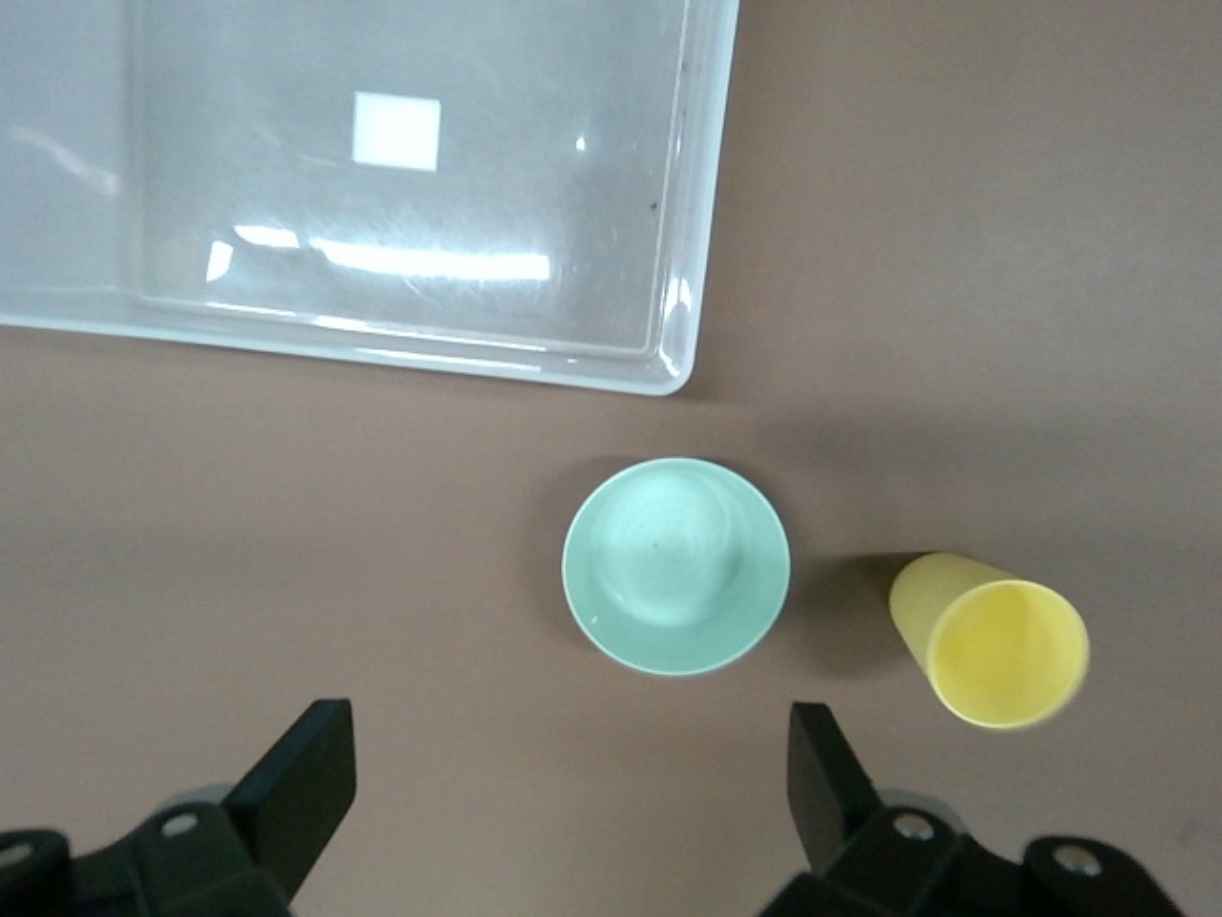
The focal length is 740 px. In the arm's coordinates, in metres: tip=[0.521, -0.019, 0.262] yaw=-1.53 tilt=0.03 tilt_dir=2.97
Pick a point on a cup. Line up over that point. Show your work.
Cup: at (993, 640)
Going straight down, the gripper lands at: (602, 519)
Gap right in the picture: about 0.214 m
Gap up in the picture: about -0.065 m
Picture right, in the arm's axes = (cos(yaw), sin(yaw)) = (cos(-1.53), sin(-1.53)) = (0.041, -0.999)
Picture up, in the arm's axes = (-sin(yaw), cos(yaw)) = (0.999, 0.041)
Move = gap right * picture right + gap up * picture up = 0.214 * (0.041, -0.999) + (-0.065) * (0.999, 0.041) = (-0.056, -0.216) m
New position = tip + move = (0.521, -0.019) + (-0.056, -0.216) = (0.465, -0.235) m
Distance to move = sqrt((-0.056)^2 + (-0.216)^2) = 0.223 m
Lined up already (within 0.02 m)? 0.223 >= 0.02, so no
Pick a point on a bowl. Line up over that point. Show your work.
Bowl: at (676, 568)
Going straight down, the gripper lands at: (602, 519)
Gap right in the picture: about 0.042 m
Gap up in the picture: about -0.030 m
Picture right, in the arm's axes = (cos(yaw), sin(yaw)) = (cos(-1.53), sin(-1.53)) = (0.041, -0.999)
Picture up, in the arm's axes = (-sin(yaw), cos(yaw)) = (0.999, 0.041)
Move = gap right * picture right + gap up * picture up = 0.042 * (0.041, -0.999) + (-0.030) * (0.999, 0.041) = (-0.028, -0.043) m
New position = tip + move = (0.521, -0.019) + (-0.028, -0.043) = (0.493, -0.062) m
Distance to move = sqrt((-0.028)^2 + (-0.043)^2) = 0.051 m
Lined up already (within 0.02 m)? 0.051 >= 0.02, so no
